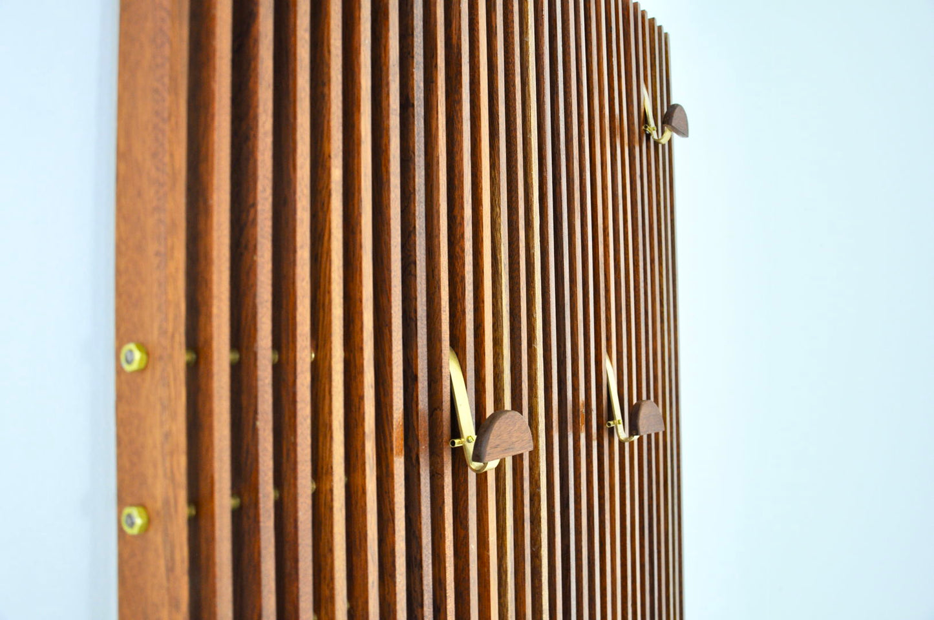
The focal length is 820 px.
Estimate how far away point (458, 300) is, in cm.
54.6
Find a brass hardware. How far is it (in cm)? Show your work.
Location: (464, 416)
Endpoints: (450, 350), (477, 473)
Size in pixels = √((477 − 450)² + (473 − 350)²) = 126 px
Actual size ≈ 7.8 cm
Distance from the camera = focal length × actual size / size in pixels = 820 × 7.8 / 126 = 50.8 cm
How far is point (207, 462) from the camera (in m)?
0.399
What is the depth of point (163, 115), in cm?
39.2
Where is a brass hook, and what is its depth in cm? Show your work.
Location: (490, 431)
Endpoints: (449, 351), (506, 456)
Size in pixels = √((506 − 449)² + (456 − 351)²) = 119 px
Actual size ≈ 7.5 cm
Distance from the camera = focal length × actual size / size in pixels = 820 × 7.5 / 119 = 51.7 cm
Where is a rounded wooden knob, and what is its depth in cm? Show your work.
Location: (501, 437)
Endpoints: (474, 452), (528, 424)
Size in pixels = √((528 − 474)² + (452 − 424)²) = 61 px
Actual size ≈ 3.8 cm
Distance from the camera = focal length × actual size / size in pixels = 820 × 3.8 / 61 = 51.1 cm
